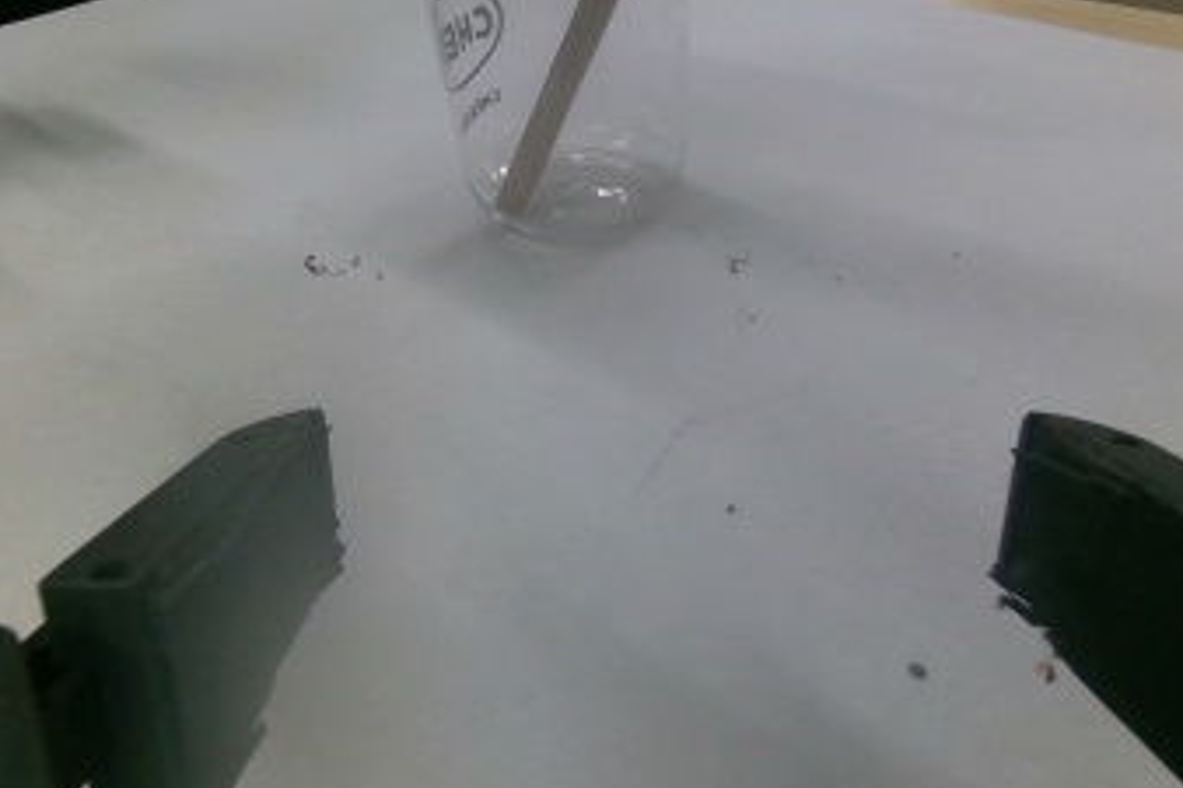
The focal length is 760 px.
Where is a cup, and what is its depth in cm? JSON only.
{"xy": [558, 43], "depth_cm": 20.3}
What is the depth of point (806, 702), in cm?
13.4
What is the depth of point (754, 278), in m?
0.225
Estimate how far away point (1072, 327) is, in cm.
20.1
